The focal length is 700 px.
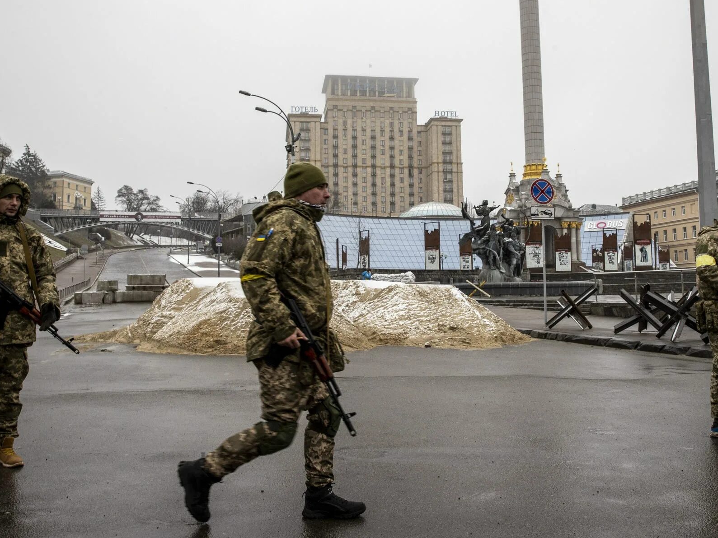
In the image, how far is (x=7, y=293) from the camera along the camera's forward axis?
4495mm

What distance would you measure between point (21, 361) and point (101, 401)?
2.69 m

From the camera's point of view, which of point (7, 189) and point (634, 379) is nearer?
point (7, 189)

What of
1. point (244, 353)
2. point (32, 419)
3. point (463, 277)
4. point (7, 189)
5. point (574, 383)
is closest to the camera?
point (7, 189)

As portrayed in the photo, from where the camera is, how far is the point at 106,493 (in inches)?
164

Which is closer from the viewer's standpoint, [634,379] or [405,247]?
[634,379]

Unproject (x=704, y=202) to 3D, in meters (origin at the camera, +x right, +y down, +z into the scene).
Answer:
(5.92, -1.14, 11.93)

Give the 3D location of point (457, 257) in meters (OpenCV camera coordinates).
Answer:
(10.76, -1.30, 75.89)

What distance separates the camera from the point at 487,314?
13.8m

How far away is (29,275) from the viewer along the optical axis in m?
4.87

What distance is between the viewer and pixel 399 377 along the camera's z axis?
29.2 feet

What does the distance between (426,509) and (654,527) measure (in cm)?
116

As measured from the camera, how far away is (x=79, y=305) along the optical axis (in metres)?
28.0

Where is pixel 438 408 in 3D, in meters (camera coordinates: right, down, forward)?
(0.77, 1.35, 6.80)

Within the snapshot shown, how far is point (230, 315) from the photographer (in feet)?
38.8

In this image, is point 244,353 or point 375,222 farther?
point 375,222

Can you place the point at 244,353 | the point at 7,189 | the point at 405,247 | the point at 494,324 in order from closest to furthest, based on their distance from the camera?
1. the point at 7,189
2. the point at 244,353
3. the point at 494,324
4. the point at 405,247

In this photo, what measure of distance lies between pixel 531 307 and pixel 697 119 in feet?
53.7

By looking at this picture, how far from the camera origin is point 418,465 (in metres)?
4.75

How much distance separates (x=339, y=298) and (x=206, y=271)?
1838 inches

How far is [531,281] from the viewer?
37409mm

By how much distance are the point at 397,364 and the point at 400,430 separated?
14.1 ft

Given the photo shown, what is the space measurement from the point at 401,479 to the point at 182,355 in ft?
24.3
